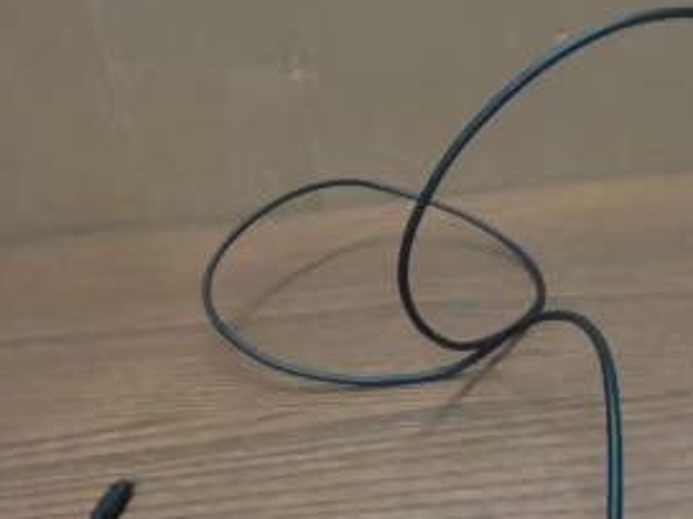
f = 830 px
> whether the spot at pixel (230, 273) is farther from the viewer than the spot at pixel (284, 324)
yes
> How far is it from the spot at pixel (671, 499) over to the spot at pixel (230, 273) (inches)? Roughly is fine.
14
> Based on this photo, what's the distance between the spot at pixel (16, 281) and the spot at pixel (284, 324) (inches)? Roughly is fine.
10
